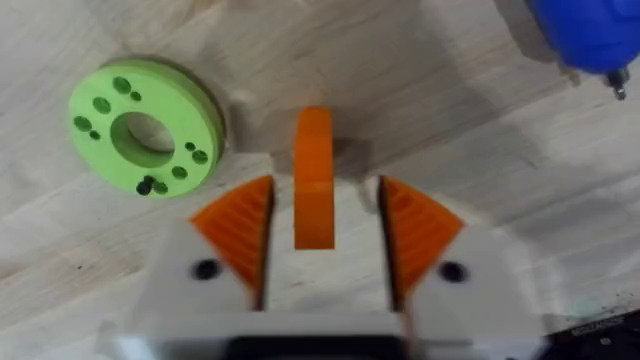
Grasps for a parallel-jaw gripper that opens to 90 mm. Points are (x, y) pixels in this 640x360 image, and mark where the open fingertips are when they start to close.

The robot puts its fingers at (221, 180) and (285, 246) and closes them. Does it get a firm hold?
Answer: No

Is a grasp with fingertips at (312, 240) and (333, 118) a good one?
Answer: Yes

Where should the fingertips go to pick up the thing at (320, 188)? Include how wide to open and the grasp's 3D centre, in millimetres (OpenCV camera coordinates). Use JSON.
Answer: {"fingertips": [[276, 182], [355, 178]], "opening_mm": 41, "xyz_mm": [-4, 3, 189]}

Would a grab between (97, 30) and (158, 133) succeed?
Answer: Yes

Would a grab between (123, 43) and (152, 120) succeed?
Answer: Yes

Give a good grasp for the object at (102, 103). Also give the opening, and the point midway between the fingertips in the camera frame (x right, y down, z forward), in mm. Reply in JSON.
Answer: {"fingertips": [[76, 61], [151, 125]], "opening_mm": 53, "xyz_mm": [-127, -49, 222]}

